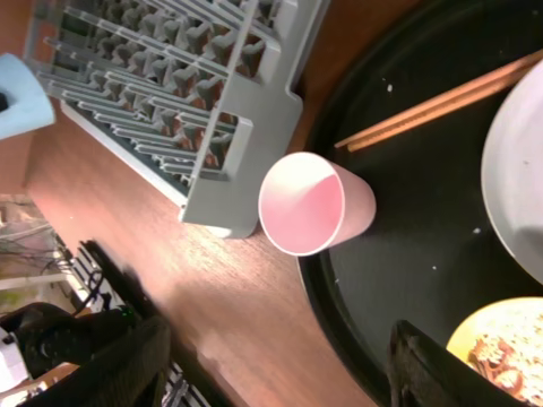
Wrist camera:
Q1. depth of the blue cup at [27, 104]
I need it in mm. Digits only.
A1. 367

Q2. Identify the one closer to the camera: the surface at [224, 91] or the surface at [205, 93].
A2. surface at [224, 91]

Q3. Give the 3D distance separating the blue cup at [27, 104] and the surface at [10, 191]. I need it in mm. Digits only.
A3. 655

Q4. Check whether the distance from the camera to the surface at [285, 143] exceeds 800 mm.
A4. Nope

